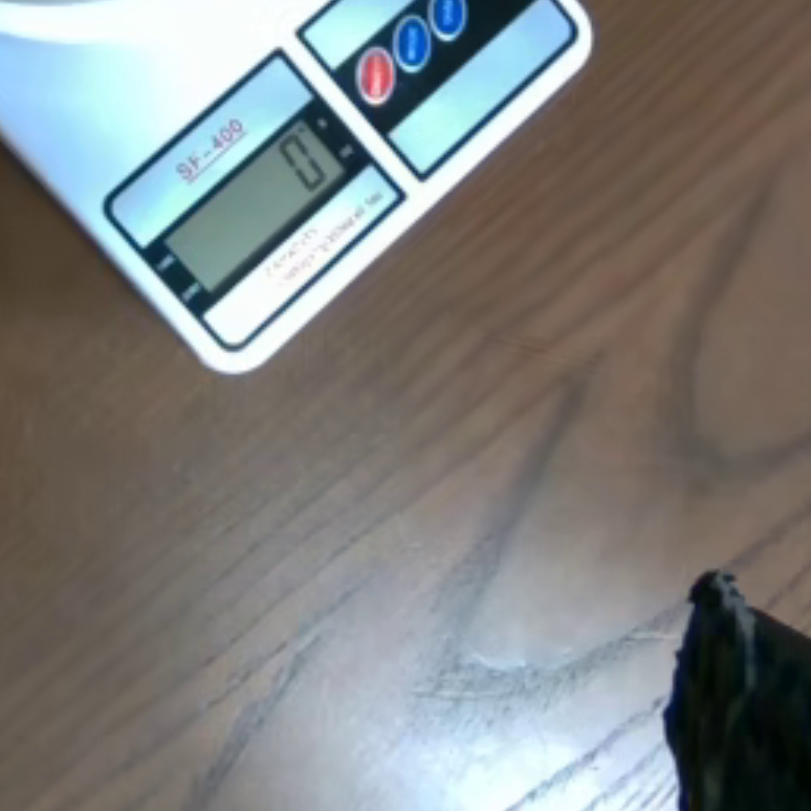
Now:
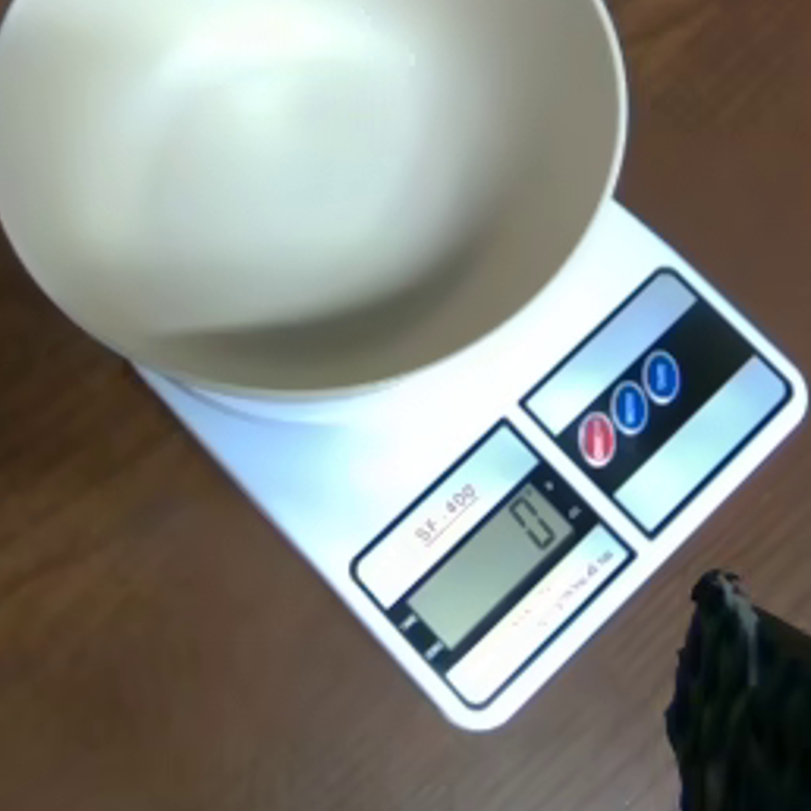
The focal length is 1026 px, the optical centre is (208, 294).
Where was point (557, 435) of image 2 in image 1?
[335, 69]
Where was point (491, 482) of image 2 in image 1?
[261, 118]
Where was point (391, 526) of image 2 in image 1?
[150, 162]
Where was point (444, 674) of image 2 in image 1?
[201, 315]
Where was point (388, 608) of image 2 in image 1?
[143, 247]
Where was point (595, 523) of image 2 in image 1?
[367, 163]
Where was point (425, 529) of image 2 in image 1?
[187, 165]
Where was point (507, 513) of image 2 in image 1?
[276, 152]
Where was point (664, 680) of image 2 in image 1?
[423, 324]
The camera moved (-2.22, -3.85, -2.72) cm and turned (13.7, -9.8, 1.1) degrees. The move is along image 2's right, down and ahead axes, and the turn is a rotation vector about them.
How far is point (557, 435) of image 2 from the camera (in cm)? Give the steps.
In image 1: (335, 69)
Lens distortion: small
Without the rotation = (335, 69) rotated by (-13.7, 9.8, -1.1) degrees = (512, 311)
Disparity in y = 311 - 435 = -124 px
Pixels from centre = 311 - 294 = 17 px
Depth = (focal length * move down - pixels from centre * move ahead) / disparity = (1026 * (-3.85) - 17 * (-2.72)) / (-124) = (-3950.1 - (-46.24)) / (-124) = -3903.86 / (-124) = 31.5 cm
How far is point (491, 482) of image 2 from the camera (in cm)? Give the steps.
In image 1: (261, 118)
Lens distortion: small
Without the rotation = (261, 118) rotated by (-13.7, 9.8, -1.1) degrees = (438, 362)
Disparity in y = 362 - 482 = -120 px
Pixels from centre = 362 - 294 = 68 px
Depth = (focal length * move down - pixels from centre * move ahead) / disparity = (1026 * (-3.85) - 68 * (-2.72)) / (-120) = (-3950.1 - (-184.96)) / (-120) = -3765.14 / (-120) = 31.4 cm
